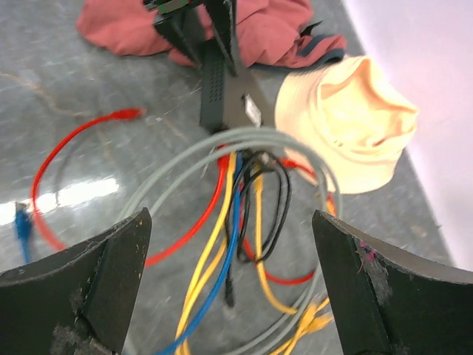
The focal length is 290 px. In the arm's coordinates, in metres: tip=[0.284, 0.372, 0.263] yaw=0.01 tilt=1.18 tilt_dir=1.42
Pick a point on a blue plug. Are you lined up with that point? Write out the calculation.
Blue plug: pixel (24, 225)
Spot straight below the gripper: (164, 245)
Gap right in the picture ≈ -0.159 m
Gap up in the picture ≈ 0.020 m
Picture right, in the arm's axes = (cos(yaw), sin(yaw)) = (cos(0.01), sin(0.01)) = (1.000, 0.010)
Picture up, in the arm's axes = (-sin(yaw), cos(yaw)) = (-0.010, 1.000)
Move = gap right * picture right + gap up * picture up = -0.159 * (1.000, 0.010) + 0.020 * (-0.010, 1.000) = (-0.159, 0.018) m
Goal = tip + move = (0.284, 0.372) + (-0.159, 0.018) = (0.125, 0.390) m
Distance to move = sqrt((-0.159)^2 + 0.018^2) = 0.160 m
Lined up (within 0.02 m)? 0.160 >= 0.02, so no
